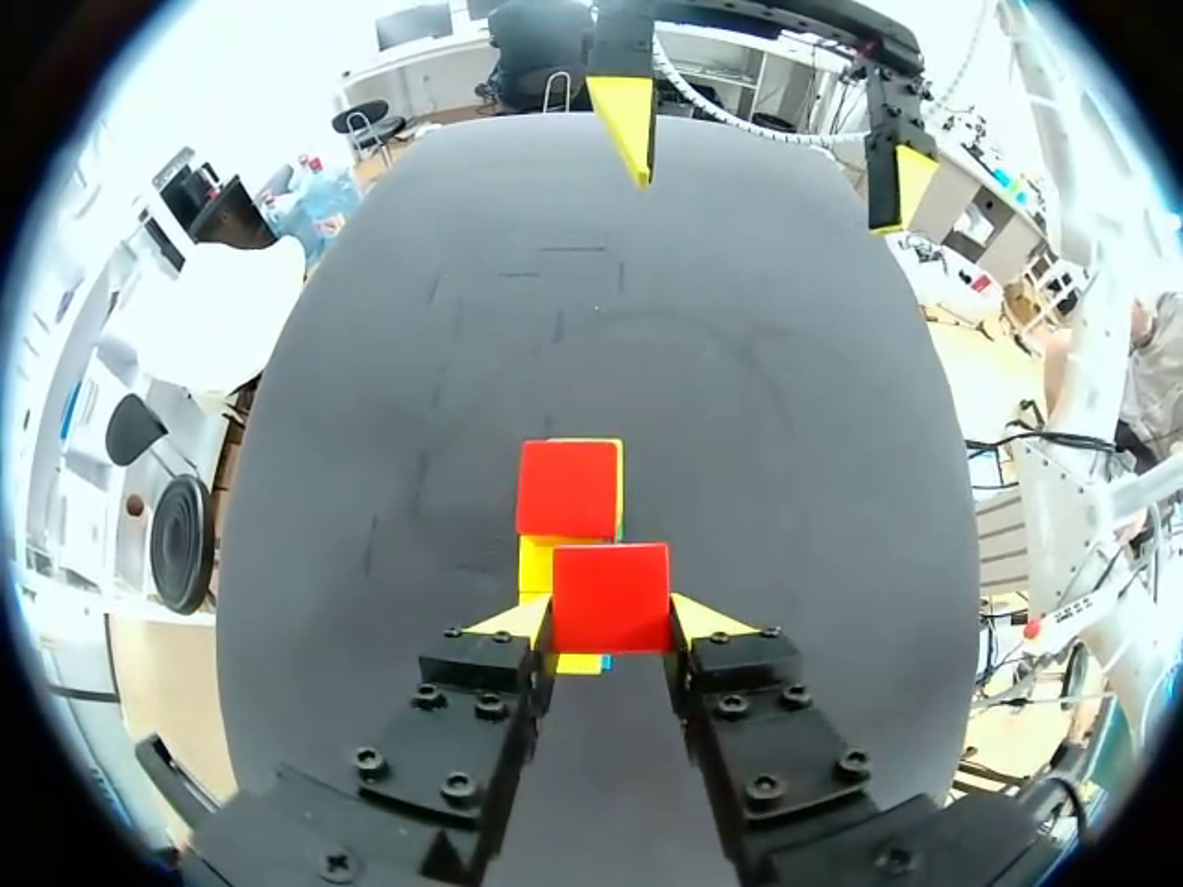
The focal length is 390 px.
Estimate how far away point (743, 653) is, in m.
0.07
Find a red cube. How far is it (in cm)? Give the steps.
Pixel: (610, 601)
Edges: (553, 598), (670, 598)
Size in pixels = 670 - 553 = 117 px
Real size ≈ 3.1 cm
Distance = focal length × real size / size in pixels = 390 × 3.1 / 117 = 10.3 cm
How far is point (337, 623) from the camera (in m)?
0.20
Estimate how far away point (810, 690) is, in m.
0.20
